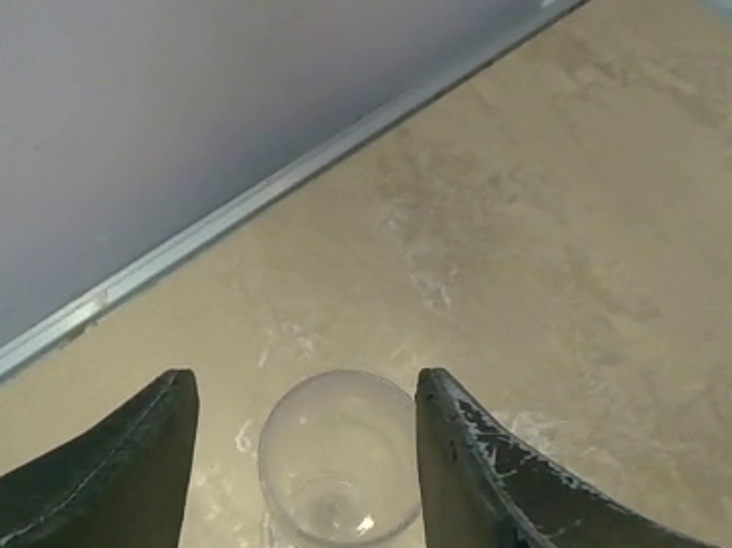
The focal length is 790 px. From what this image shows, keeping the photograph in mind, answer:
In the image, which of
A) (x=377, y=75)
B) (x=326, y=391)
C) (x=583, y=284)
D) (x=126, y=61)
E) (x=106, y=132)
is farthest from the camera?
(x=377, y=75)

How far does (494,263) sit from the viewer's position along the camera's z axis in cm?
50.1

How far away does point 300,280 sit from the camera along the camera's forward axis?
486mm

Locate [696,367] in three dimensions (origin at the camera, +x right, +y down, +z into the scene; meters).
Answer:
(0.201, 0.056, 0.483)

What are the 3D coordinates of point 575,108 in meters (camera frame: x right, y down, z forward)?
(0.148, -0.118, 0.557)

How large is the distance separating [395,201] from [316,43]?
0.367 feet

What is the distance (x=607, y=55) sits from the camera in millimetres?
580

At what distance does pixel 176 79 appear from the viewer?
16.72 inches

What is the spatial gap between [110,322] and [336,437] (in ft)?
0.498

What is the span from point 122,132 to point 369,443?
8.71 inches

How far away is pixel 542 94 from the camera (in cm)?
56.1

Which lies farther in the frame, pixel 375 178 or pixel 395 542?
pixel 375 178

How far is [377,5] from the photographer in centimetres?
49.5

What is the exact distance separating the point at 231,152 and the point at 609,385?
0.278 m

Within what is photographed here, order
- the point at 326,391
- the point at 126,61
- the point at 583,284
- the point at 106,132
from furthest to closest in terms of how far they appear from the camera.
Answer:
the point at 583,284 > the point at 326,391 > the point at 106,132 > the point at 126,61

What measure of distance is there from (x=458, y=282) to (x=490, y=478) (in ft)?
1.326

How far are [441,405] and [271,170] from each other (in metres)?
0.458

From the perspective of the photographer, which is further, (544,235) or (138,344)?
(544,235)

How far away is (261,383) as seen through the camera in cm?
45.8

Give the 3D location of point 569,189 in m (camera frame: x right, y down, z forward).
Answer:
(0.136, -0.057, 0.529)

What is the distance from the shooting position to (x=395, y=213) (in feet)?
1.675

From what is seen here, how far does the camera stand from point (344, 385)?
0.460 metres

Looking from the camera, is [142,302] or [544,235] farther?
[544,235]
